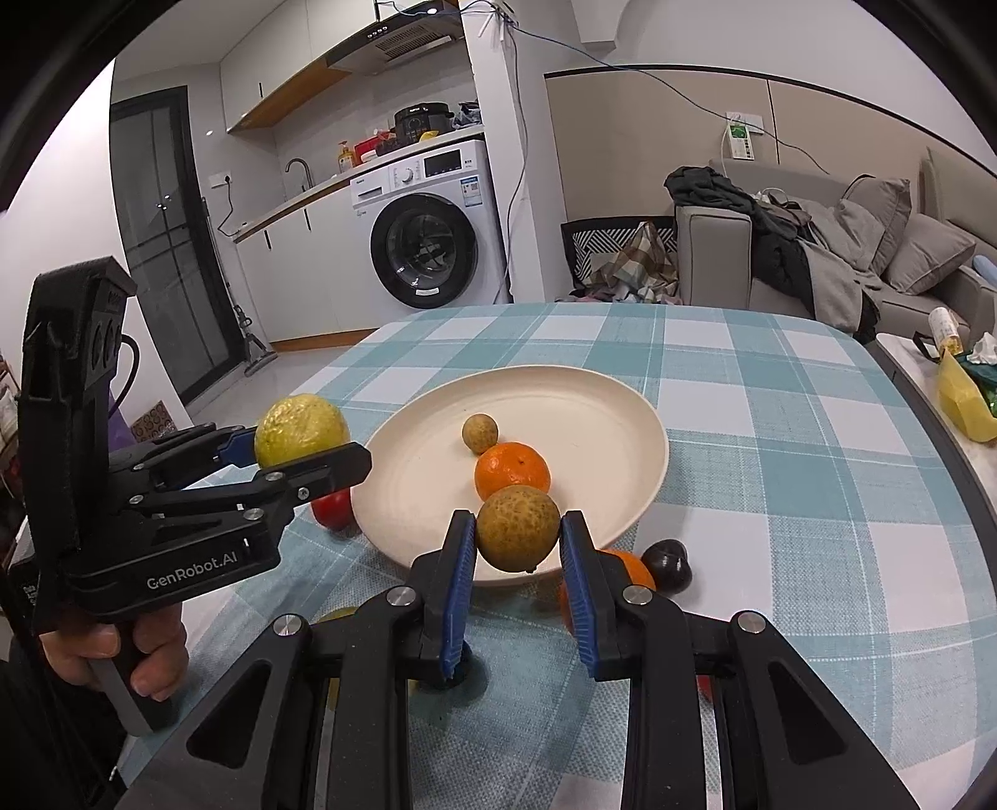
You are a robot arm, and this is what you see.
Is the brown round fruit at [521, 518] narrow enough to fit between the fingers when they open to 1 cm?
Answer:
no
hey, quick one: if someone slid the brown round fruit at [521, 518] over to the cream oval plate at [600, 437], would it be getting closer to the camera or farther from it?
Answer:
farther
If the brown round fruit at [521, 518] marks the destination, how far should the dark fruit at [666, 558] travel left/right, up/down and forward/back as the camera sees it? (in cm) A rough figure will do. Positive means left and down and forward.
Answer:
(6, -3, -4)
